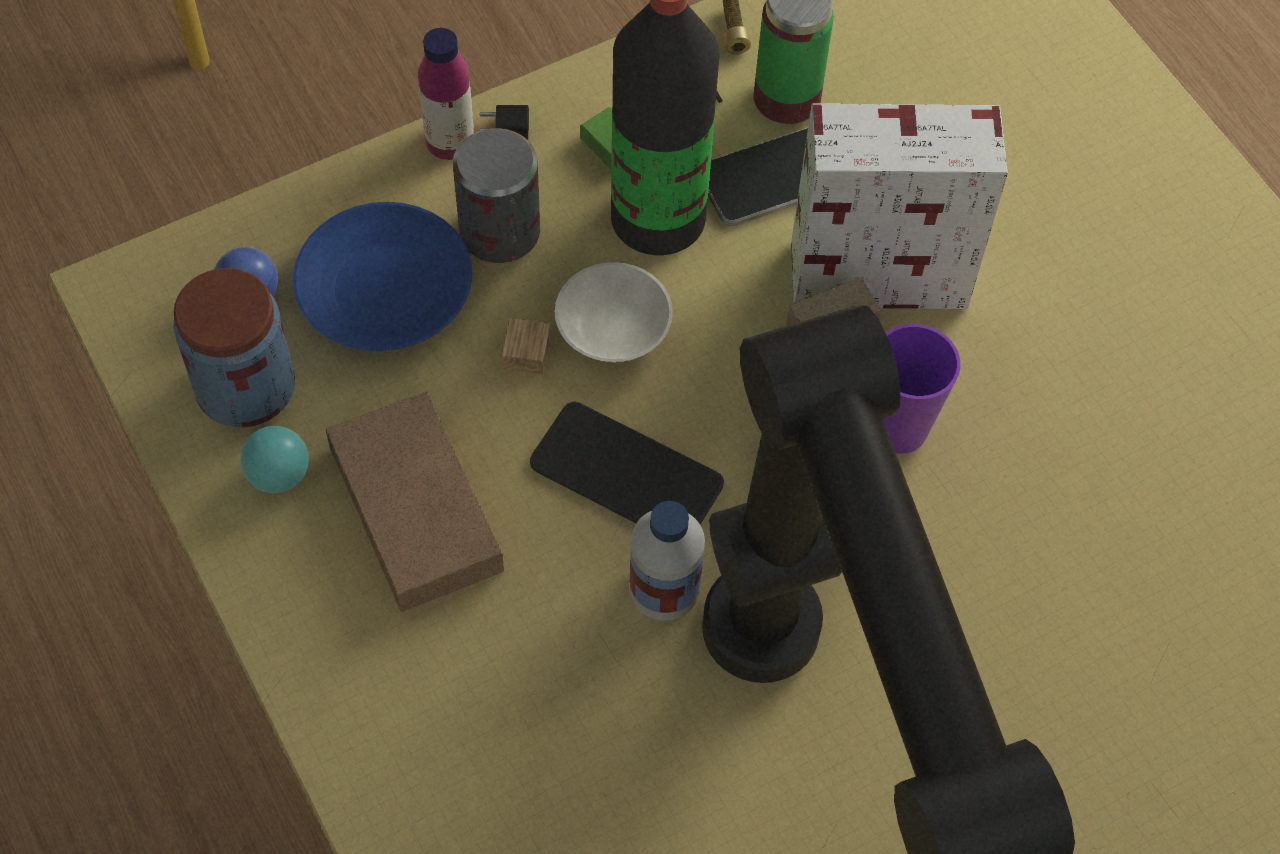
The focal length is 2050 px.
- Which would the camera see as farther away: the cup seen at (920, 376) or the spot at (181, 47)?
- The spot at (181, 47).
- What's the distance to the bottle seen at (666, 562) from the camera position? Write numbers in words.
- Five feet.
- Checking: how far is the plug seen at (510, 118) from my camera right now? Write numbers in words.
- Six feet.
- How far from the camera would you say the spot at (1245, 793) is? Write numbers in words.
- Five feet.
- Give an estimate of the distance between the bottle seen at (666, 562) and the spot at (181, 47). Write numbers in words.
- Five feet.
- How far away from the viewer does the spot at (666, 662) sit? Write numbers in words.
- Five feet.
- At what distance from the camera does the plate seen at (382, 276) appear? Write numbers in words.
- Six feet.
- What's the spatial distance between the spot at (655, 494) and the plate seen at (382, 276)? Write numbers in words.
- One foot.
